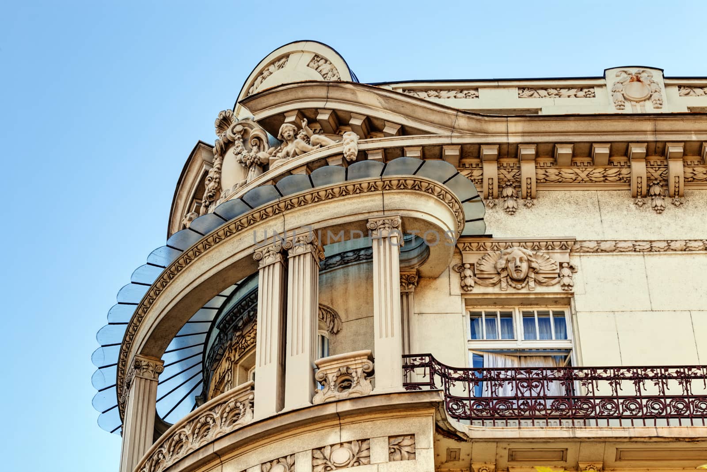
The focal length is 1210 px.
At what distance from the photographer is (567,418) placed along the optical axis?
15070mm

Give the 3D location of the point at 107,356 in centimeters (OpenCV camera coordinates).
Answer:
(-412, 201, 2025)

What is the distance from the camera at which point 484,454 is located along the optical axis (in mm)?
14945

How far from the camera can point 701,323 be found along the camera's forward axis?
16.8 m

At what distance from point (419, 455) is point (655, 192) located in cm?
656

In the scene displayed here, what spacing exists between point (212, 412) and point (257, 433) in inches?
52.7

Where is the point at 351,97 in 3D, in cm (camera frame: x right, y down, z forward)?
(-3, -217, 1897)

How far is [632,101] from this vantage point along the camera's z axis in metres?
19.3

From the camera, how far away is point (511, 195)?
60.3 feet

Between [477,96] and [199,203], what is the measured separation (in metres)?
5.16

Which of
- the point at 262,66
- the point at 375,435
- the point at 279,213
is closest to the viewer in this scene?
the point at 375,435

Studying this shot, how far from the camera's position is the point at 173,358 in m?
20.2

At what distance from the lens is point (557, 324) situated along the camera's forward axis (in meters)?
17.3

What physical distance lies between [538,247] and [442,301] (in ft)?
5.62

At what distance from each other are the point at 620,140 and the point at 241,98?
688cm

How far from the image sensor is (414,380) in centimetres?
1598

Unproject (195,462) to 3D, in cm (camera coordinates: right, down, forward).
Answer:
(-197, 282, 1506)

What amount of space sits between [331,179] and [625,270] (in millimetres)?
4446

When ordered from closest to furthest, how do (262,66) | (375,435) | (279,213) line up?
(375,435)
(279,213)
(262,66)

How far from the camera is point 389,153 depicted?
60.3ft

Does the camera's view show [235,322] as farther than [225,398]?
Yes

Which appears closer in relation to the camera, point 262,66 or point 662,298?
point 662,298
